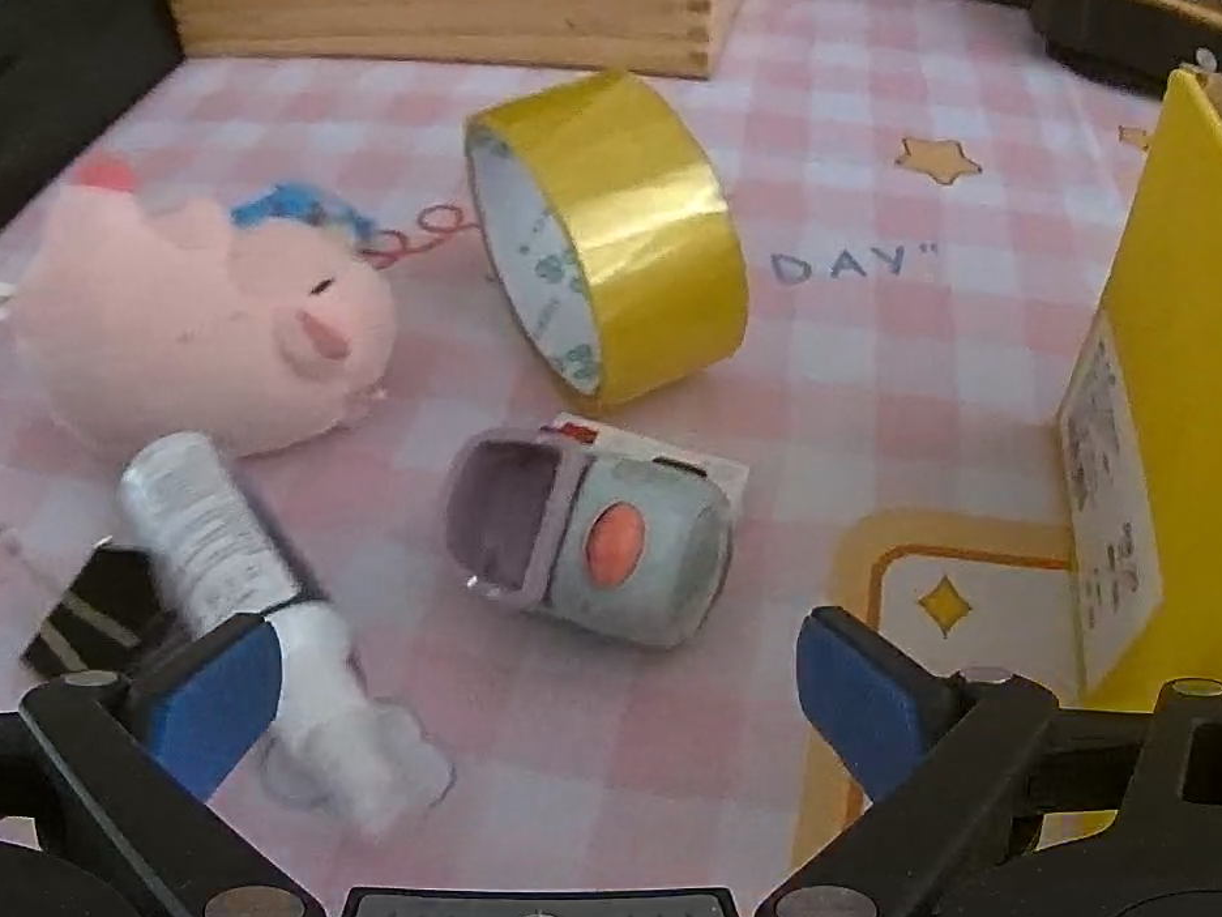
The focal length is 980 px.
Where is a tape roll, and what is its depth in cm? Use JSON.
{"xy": [602, 209], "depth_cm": 23.0}
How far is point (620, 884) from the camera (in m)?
0.19
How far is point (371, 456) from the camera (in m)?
0.28
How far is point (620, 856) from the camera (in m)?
0.19
